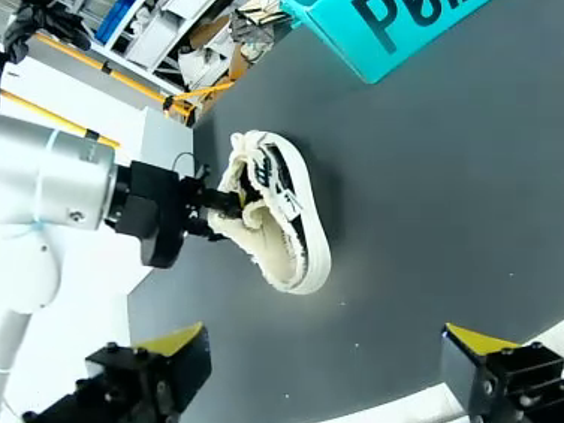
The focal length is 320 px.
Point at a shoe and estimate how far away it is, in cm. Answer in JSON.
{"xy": [282, 226], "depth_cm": 36.1}
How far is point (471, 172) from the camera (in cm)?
30.5
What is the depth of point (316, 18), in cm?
30.5
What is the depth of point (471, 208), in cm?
29.6
